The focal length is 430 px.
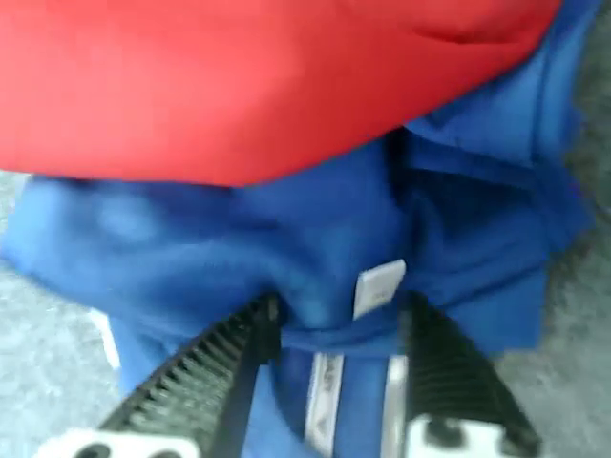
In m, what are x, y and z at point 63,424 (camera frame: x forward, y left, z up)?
(0.227, 0.127, -0.102)

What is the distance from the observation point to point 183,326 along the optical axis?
127 mm

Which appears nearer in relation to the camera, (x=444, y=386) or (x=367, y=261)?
(x=444, y=386)

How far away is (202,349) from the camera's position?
10.1 cm

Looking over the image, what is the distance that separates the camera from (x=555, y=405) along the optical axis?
0.144 meters

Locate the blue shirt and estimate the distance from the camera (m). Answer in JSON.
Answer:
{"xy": [315, 248], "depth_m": 0.119}

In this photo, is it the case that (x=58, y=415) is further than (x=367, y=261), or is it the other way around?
(x=58, y=415)

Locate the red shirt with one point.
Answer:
(240, 86)

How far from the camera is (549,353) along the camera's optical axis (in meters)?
0.144

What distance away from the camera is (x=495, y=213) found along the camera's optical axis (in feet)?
0.400

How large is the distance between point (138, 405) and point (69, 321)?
16.2 cm

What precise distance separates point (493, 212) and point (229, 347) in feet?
0.265

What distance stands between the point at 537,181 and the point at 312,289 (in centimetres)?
7.0

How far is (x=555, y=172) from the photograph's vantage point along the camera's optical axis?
122mm

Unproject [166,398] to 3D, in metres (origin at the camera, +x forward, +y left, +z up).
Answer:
(0.087, 0.028, -0.034)

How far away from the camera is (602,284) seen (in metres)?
0.137

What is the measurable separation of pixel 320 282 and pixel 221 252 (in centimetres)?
2.9

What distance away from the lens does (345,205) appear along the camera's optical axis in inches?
4.59

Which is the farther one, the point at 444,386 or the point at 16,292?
the point at 16,292
